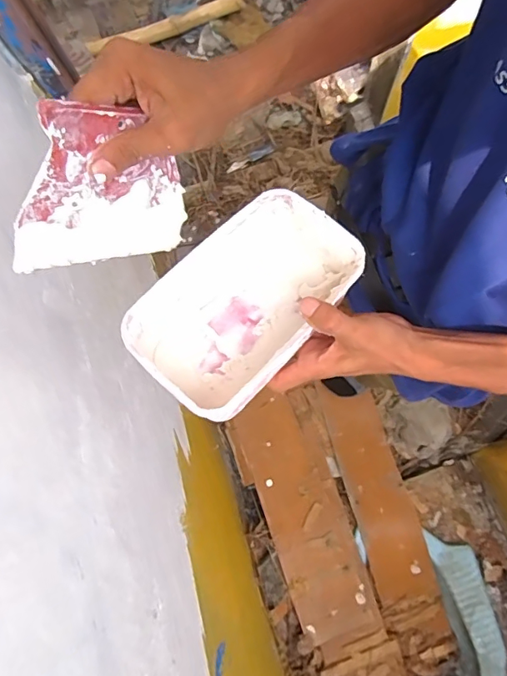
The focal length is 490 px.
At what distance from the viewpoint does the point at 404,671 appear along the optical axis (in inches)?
47.90

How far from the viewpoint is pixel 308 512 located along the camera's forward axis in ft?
4.19

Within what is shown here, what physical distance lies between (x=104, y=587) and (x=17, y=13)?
2.283 feet

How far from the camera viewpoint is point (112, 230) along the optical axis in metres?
0.34

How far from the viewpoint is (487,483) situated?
1.23 meters

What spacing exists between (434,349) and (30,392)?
0.37m

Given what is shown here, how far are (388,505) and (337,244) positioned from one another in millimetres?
1035

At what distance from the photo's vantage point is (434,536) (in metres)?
1.26

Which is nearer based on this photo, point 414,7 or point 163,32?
point 414,7

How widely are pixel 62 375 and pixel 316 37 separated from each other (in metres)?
0.42

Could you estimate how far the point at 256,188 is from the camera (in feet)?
4.73

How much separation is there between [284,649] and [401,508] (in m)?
0.42

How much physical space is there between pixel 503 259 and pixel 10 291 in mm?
462

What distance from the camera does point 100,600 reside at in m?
0.48

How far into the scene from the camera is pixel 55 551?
0.44m

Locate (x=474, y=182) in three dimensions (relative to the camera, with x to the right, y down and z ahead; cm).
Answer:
(16.0, -11.3, 33.1)

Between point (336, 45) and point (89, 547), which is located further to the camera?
point (89, 547)

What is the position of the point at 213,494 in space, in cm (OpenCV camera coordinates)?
(-10.0, 40.3, 135.7)

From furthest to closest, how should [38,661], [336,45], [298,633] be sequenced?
[298,633] > [38,661] > [336,45]

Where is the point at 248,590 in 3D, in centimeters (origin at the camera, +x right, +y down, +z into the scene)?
(-0.8, 58.2, 123.0)

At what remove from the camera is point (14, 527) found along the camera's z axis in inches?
15.66

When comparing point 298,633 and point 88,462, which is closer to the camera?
point 88,462

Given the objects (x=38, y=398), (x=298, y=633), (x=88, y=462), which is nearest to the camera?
(x=38, y=398)
